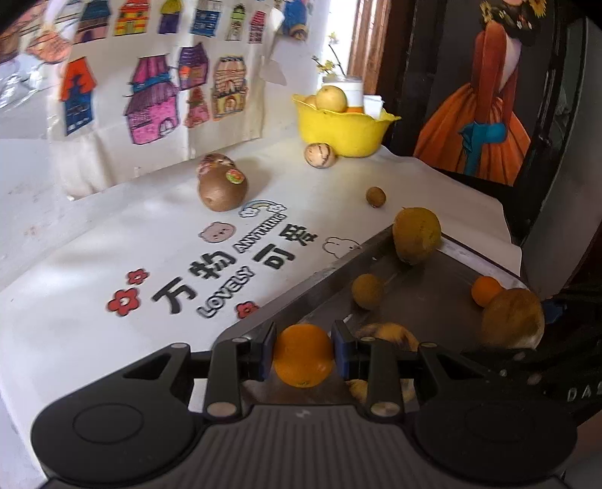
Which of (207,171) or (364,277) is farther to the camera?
(207,171)

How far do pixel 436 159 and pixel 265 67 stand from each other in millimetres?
699

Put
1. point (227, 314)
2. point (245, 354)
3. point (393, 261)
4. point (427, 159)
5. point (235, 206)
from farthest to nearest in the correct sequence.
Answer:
1. point (427, 159)
2. point (235, 206)
3. point (393, 261)
4. point (227, 314)
5. point (245, 354)

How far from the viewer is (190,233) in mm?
280

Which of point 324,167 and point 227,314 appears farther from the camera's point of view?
point 324,167

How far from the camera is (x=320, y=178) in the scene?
42.8 centimetres

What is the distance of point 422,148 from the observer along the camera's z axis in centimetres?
82.9

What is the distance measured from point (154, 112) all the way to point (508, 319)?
404 mm

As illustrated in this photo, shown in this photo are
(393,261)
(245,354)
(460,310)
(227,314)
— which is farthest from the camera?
(393,261)

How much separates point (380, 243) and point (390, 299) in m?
0.07

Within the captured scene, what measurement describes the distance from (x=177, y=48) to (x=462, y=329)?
0.44 meters

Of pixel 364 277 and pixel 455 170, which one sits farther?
pixel 455 170

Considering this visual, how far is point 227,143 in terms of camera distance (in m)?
0.42

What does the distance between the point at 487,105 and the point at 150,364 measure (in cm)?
113.0

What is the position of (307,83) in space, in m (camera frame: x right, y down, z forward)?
(0.008, -0.399, 0.537)

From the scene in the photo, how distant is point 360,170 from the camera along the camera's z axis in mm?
477

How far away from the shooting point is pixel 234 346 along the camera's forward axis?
9.5 centimetres

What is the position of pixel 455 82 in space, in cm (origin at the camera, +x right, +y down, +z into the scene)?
(49.5, -58.2, 66.9)

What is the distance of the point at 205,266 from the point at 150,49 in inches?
10.43

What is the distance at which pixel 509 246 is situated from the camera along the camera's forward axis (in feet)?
1.10

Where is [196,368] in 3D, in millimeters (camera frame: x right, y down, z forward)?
(-39, 39, 90)

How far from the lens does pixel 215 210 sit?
303 millimetres

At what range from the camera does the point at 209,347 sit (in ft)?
0.60
